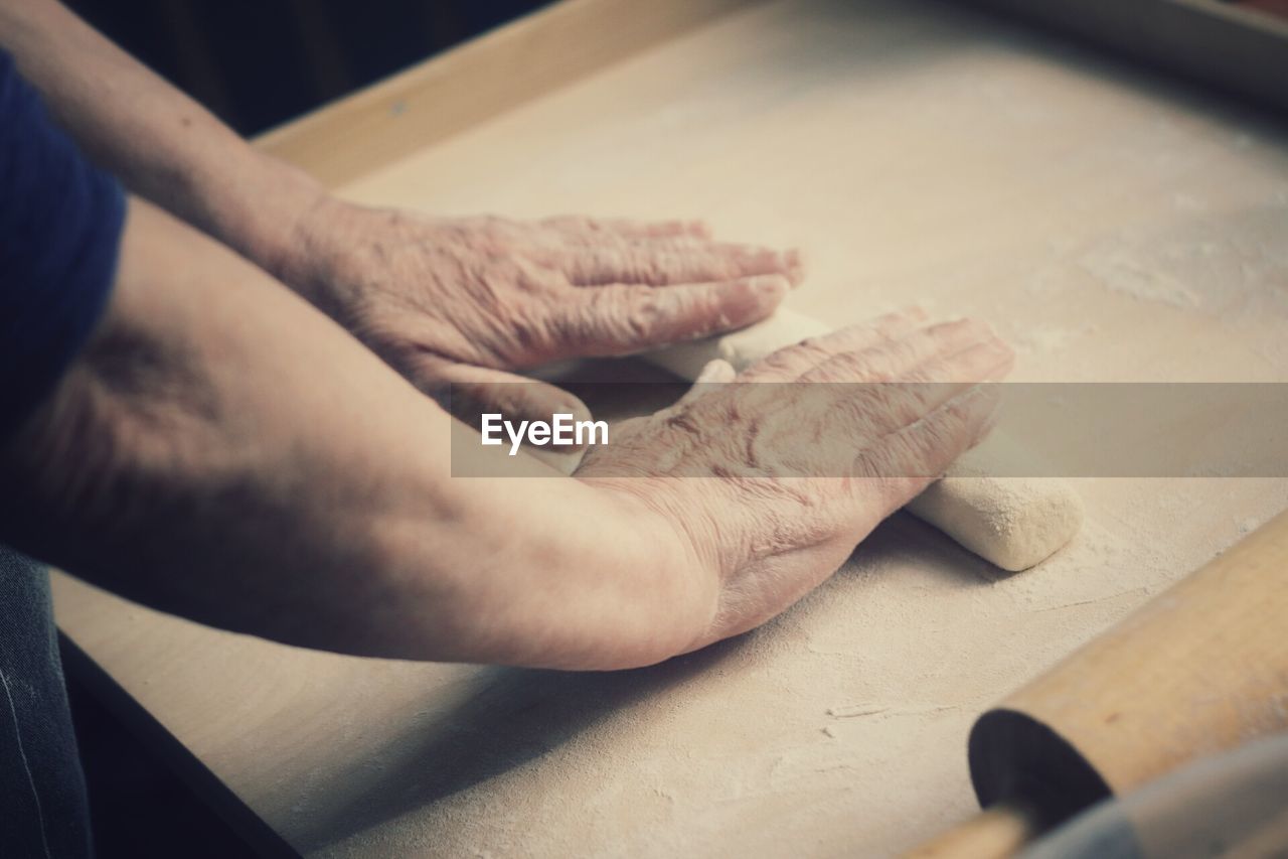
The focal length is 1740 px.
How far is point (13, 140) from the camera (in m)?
0.438
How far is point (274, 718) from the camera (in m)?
0.605
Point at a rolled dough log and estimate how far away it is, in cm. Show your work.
Location: (950, 499)
Opposite edges: (679, 344), (1062, 546)
Size in pixels = √((1062 - 679)² + (546 - 344)²) = 433 px
True size ≈ 15.0 cm
Distance = focal length · true size / size in pixels = 1740 · 15.0 / 433 = 60.3 cm
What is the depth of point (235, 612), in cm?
49.1
